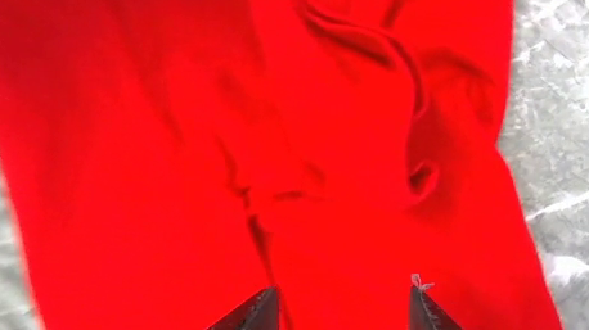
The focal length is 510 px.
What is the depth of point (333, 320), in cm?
21.7
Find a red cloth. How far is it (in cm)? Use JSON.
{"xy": [229, 114], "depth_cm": 20.6}
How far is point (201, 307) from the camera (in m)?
0.226
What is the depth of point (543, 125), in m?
0.207
